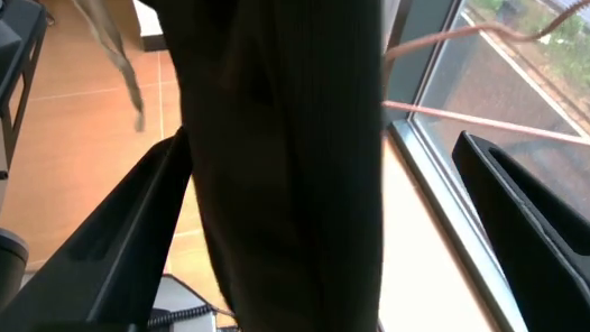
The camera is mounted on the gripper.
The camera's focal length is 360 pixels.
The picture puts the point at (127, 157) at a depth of 1.34 m.
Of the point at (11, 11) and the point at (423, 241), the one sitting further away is the point at (423, 241).
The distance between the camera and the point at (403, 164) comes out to 1.43 m.
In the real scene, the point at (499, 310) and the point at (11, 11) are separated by 1.27 m, point to point.
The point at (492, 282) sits 1.09 m from the camera.
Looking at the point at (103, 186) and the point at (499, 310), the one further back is the point at (103, 186).
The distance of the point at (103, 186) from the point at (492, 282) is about 1.31 m.
